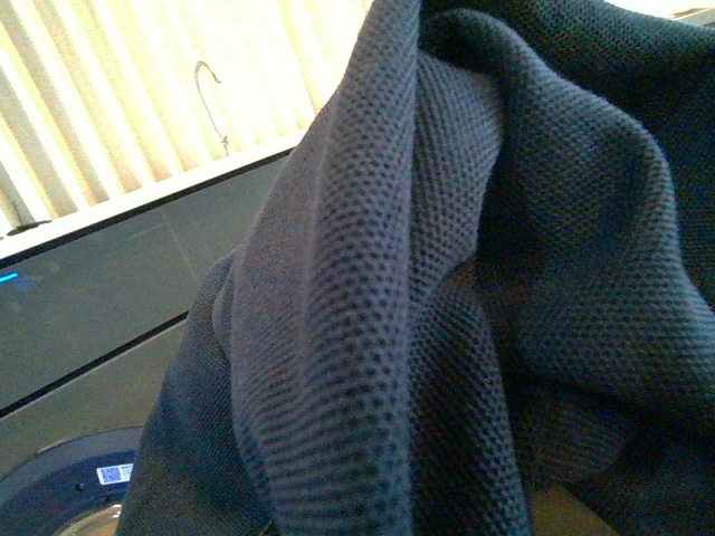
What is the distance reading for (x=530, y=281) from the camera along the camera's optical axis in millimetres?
68

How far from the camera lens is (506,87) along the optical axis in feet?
0.207

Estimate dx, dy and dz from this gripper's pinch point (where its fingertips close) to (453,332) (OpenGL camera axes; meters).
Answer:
(0.005, 0.014, 0.039)

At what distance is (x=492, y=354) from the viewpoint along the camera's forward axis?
0.197 feet

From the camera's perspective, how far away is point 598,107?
0.063 metres

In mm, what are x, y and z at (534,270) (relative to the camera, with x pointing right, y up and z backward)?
(27, 0, -68)

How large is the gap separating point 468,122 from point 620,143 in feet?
0.073

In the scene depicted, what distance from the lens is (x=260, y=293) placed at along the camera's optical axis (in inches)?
2.79

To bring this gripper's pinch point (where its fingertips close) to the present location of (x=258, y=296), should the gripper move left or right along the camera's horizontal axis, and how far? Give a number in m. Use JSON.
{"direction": "left", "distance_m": 0.024}

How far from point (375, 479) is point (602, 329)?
0.036 m

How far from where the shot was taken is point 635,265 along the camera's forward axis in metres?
0.060

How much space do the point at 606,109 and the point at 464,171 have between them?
0.076 feet

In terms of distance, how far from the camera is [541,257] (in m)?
0.068

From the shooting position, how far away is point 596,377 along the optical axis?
61 mm

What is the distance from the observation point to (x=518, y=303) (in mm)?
68

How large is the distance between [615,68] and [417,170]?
4.2 centimetres

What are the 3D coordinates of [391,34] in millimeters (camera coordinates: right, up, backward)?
(5, 32, -59)

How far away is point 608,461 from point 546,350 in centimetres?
1.9

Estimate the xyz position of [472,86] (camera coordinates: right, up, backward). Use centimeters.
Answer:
(1.6, 2.6, -6.2)

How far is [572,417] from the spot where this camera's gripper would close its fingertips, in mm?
42

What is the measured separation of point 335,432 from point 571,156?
0.050 metres
